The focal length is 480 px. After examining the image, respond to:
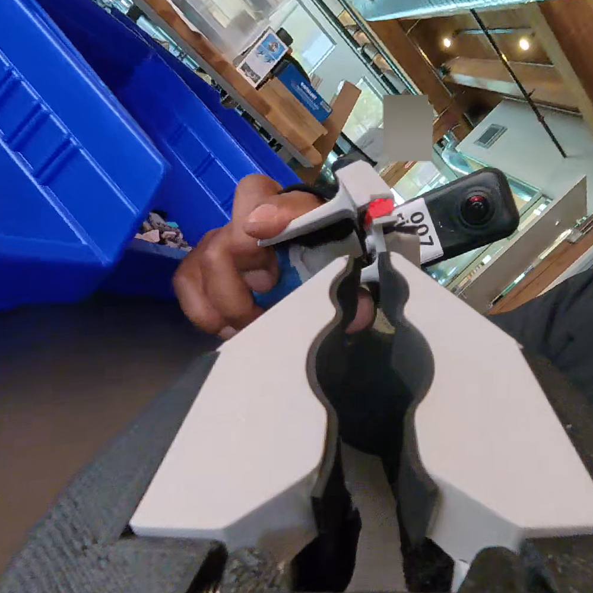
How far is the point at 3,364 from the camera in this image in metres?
0.230

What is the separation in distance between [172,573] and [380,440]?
38.9 cm

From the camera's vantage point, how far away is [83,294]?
0.247 metres

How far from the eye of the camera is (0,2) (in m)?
0.265

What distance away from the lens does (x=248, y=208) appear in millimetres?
232

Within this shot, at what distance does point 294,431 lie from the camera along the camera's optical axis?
0.256 feet

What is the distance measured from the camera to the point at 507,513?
6.0 cm

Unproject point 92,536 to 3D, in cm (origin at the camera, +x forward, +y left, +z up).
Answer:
(6.7, 2.6, -3.2)

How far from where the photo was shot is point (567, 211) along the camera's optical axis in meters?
4.243

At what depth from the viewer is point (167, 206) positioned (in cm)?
49.5

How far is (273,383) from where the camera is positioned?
0.291 ft

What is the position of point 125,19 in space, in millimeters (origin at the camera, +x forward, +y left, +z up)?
(565, 176, 297)

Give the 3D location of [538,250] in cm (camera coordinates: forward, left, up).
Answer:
(433.1, -237.4, 43.3)
